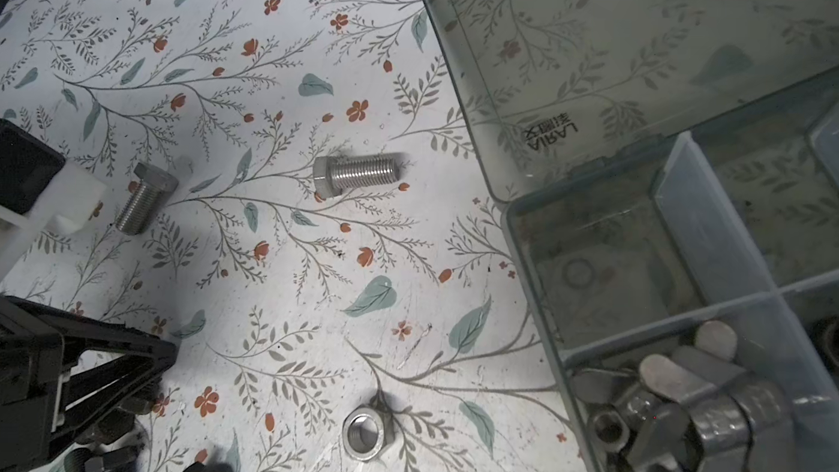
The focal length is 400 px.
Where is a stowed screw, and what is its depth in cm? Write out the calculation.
Position in the image: (337, 173)
Edge pixels: (313, 178), (399, 176)
Span in the image = sqrt((399 - 313)^2 + (178 - 176)^2) = 86 px
Real span ≈ 5.1 cm
Distance from the camera = focal length * real span / span in the image = 400 * 5.1 / 86 = 23.7 cm
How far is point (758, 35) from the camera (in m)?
0.215
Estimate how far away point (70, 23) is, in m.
0.418
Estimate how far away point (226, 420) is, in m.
0.242
